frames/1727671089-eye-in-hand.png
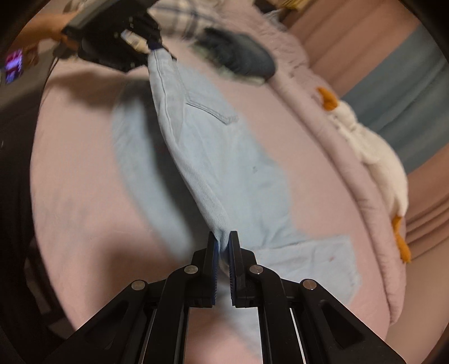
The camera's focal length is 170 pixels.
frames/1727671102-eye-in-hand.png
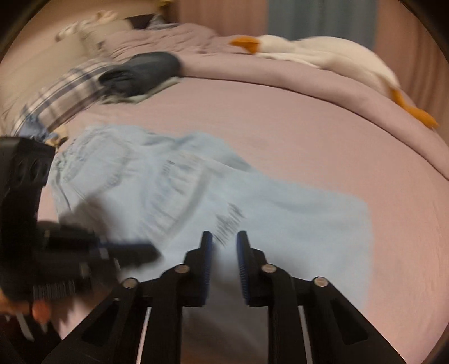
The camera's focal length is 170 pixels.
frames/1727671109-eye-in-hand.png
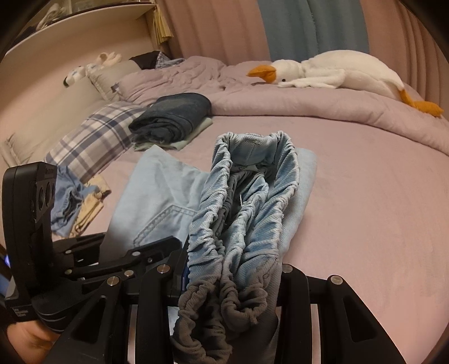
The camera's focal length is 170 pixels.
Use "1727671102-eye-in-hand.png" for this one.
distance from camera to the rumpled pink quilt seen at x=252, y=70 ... 42.8 cm
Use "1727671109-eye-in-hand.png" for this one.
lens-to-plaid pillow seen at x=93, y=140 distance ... 41.2 cm
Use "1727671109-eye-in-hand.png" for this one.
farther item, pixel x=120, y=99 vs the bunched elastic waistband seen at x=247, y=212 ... pixel x=120, y=99
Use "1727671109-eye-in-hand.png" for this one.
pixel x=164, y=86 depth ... 64.3 cm
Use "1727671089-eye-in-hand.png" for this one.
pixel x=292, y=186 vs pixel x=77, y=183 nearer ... pixel x=77, y=183
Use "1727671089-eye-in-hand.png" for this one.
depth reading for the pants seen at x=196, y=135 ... 19.3 cm
